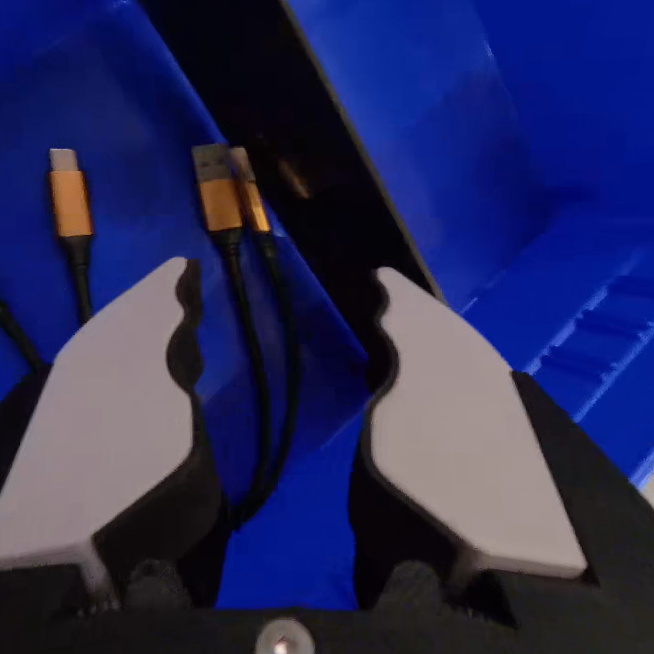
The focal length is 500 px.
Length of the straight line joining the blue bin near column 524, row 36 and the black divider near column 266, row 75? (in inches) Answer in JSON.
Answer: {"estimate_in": 5.7}
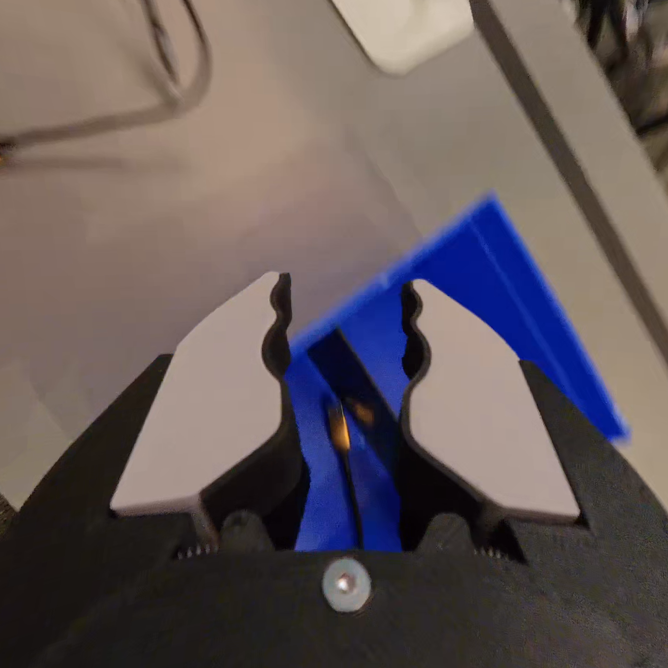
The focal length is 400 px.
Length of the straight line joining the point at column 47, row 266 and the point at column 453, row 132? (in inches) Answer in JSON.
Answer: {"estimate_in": 14.7}
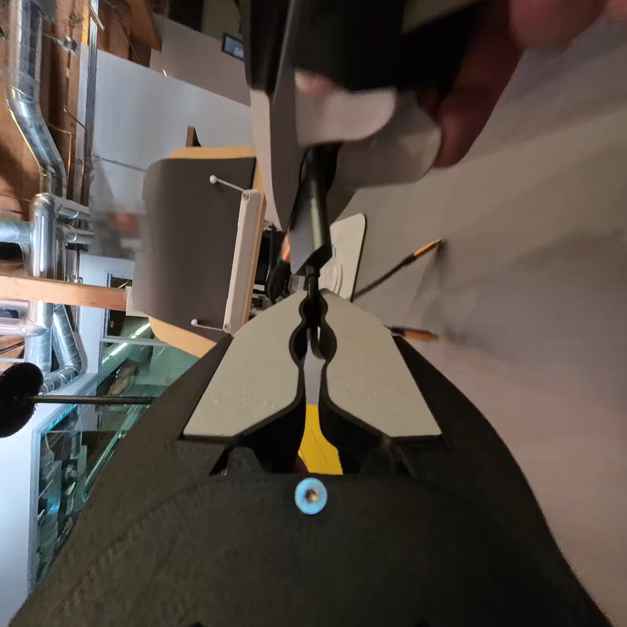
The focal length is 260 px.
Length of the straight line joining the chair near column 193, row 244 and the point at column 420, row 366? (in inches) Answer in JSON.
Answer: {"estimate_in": 17.7}
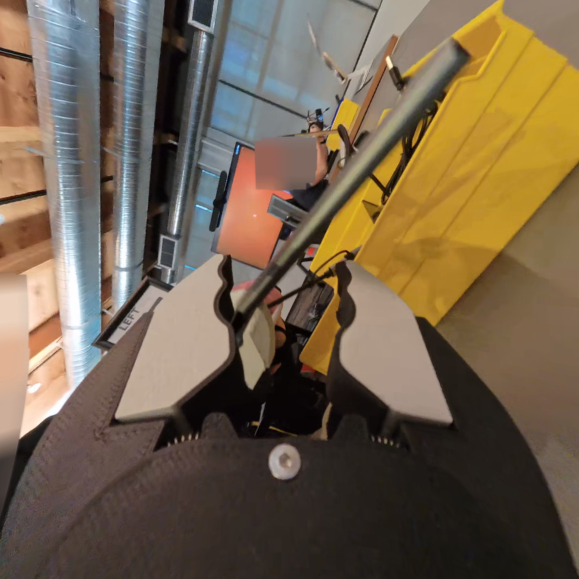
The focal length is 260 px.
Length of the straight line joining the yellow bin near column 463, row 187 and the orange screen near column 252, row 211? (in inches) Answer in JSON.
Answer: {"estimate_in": 150.6}
